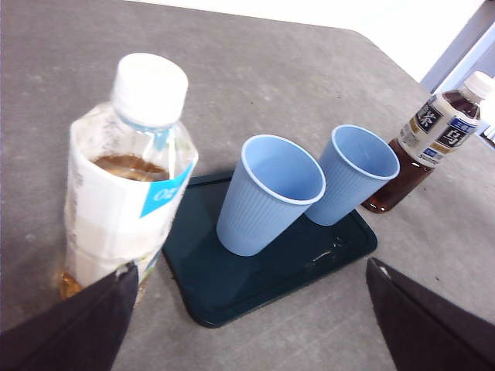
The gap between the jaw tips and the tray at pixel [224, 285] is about 8.9 inches.
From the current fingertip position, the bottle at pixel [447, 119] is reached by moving 8.1 inches to the right, 0.2 inches up and 10.7 inches forward.
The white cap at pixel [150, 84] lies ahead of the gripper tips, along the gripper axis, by 2.0 inches.
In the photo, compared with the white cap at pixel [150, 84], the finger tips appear lower.
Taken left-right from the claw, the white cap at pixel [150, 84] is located 1.8 inches to the left.
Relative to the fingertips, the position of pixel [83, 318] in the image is lower.
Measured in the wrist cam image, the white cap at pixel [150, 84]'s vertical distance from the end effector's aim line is 2.3 inches up.
